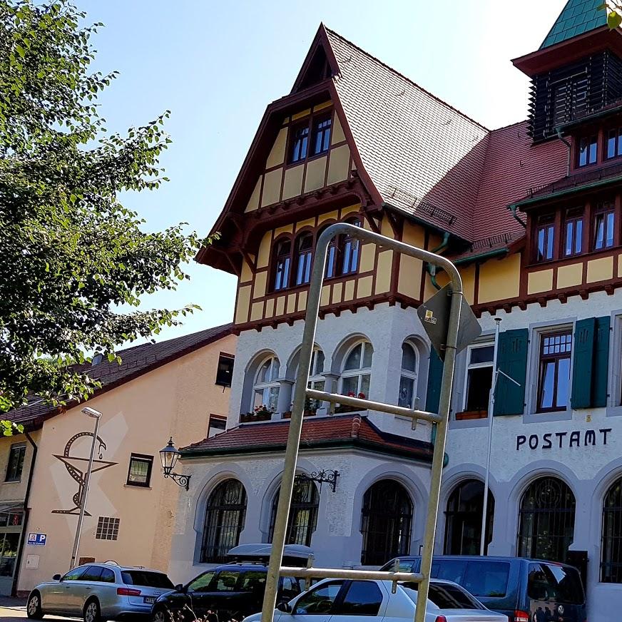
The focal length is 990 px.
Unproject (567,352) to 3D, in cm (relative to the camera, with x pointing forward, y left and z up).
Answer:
(2119, -551, -88)

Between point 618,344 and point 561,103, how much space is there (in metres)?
8.77

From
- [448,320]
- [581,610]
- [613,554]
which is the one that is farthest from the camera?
[613,554]

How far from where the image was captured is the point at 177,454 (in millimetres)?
24750

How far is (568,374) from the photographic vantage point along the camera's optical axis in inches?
827

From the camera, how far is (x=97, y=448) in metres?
32.7

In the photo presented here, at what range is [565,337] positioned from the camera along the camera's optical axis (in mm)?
21312

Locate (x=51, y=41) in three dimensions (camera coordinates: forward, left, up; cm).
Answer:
(1505, 396, 412)

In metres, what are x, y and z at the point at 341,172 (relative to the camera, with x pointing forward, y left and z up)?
(24.73, -0.76, 3.48)

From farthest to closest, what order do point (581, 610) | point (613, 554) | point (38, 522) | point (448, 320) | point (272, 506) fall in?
1. point (38, 522)
2. point (272, 506)
3. point (613, 554)
4. point (581, 610)
5. point (448, 320)

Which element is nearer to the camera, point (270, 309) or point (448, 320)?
point (448, 320)

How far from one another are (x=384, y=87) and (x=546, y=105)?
4502 mm

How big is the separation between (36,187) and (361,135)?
12446mm

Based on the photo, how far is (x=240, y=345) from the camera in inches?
1061

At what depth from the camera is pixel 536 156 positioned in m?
26.3

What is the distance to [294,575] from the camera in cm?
488

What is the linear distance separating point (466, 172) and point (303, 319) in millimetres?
6575

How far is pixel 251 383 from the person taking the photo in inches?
1048

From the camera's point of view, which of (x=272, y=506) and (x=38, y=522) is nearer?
(x=272, y=506)

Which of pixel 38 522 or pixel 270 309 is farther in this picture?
pixel 38 522

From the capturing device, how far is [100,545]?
106 ft

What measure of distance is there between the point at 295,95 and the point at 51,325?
45.6 ft

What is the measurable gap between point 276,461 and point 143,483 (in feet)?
39.1
